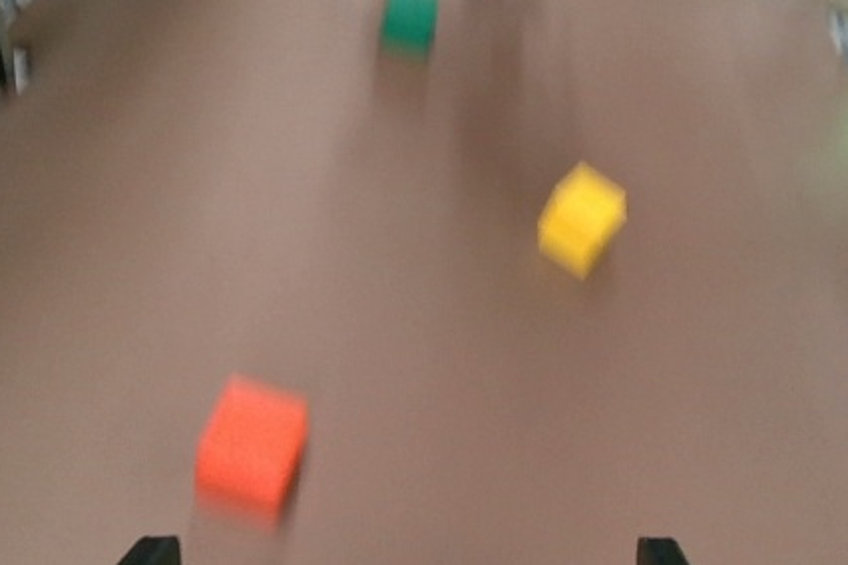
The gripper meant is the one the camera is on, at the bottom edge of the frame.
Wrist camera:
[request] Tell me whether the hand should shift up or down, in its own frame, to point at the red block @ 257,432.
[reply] Go down.
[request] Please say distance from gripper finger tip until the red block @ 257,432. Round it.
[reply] Looks like 29cm.
